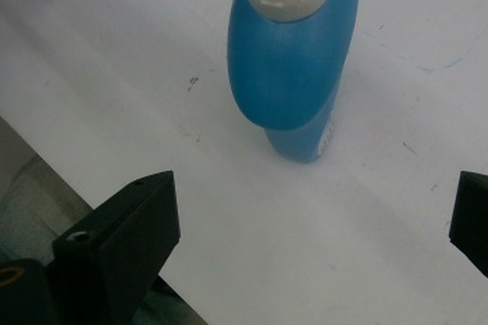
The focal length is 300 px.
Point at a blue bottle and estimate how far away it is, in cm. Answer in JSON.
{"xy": [289, 34], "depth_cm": 10.9}
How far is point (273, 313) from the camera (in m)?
0.269
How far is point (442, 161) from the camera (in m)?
0.263
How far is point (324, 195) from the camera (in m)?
0.273
